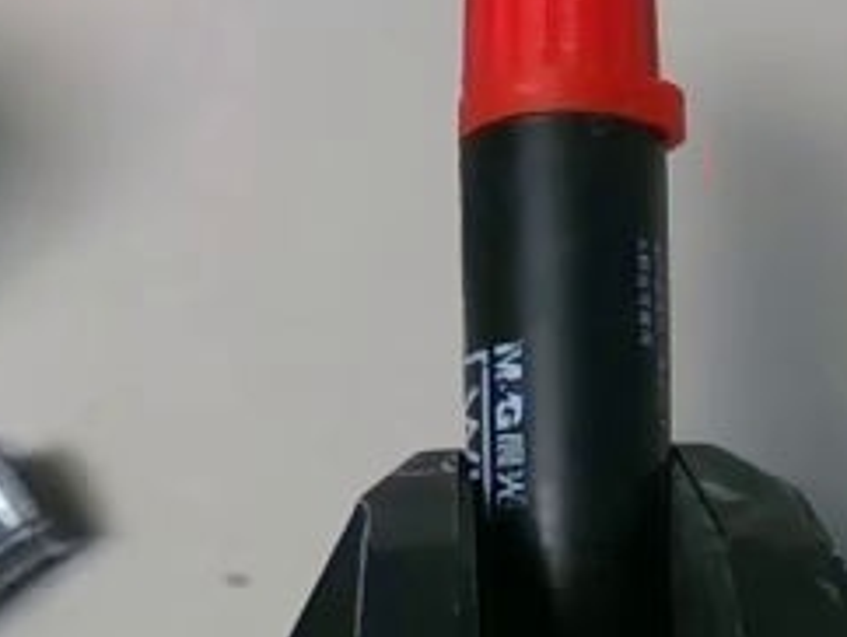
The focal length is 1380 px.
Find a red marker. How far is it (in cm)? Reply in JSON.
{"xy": [565, 110], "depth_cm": 11.7}
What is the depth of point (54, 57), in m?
0.208
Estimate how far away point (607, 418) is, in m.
0.113
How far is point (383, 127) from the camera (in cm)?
19.4
